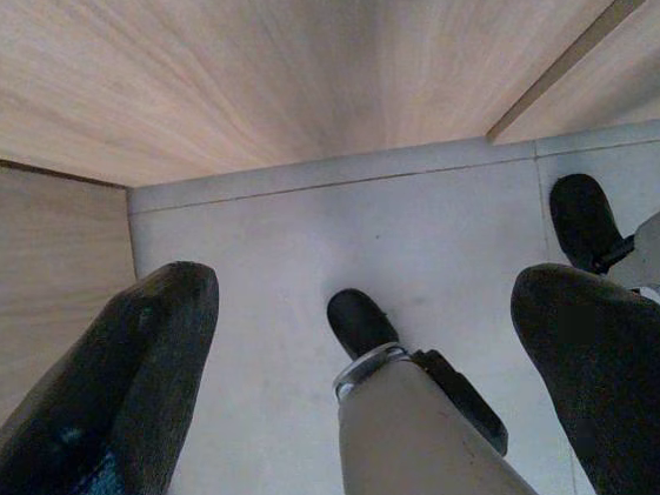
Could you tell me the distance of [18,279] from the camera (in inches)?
17.52

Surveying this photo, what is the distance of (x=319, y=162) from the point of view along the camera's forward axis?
0.64 m

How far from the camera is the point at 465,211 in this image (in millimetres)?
634

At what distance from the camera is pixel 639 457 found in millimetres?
66

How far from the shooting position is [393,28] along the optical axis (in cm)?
26.2

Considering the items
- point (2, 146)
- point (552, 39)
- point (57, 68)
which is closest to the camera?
point (57, 68)

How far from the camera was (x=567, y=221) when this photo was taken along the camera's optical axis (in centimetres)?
60.9

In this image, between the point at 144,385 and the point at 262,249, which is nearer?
the point at 144,385

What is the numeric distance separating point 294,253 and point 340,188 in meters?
0.11

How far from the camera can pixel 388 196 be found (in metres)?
0.64

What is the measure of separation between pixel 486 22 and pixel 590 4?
2.29 inches

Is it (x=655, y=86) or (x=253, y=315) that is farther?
(x=253, y=315)

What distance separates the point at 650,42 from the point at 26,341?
1.863 feet

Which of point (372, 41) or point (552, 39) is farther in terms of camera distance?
point (552, 39)

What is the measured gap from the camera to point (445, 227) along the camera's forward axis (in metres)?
0.64

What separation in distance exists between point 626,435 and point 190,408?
72 mm

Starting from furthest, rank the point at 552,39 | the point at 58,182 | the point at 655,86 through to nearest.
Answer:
1. the point at 58,182
2. the point at 655,86
3. the point at 552,39

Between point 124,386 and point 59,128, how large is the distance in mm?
351

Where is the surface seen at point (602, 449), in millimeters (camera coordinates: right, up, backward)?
(43, -32, -74)

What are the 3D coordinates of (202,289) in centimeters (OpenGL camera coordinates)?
(-2.5, -0.8, -9.2)

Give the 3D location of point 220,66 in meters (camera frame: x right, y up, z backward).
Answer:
(-0.064, 0.105, -0.277)

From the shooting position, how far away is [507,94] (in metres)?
0.44

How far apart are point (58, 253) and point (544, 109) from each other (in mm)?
516
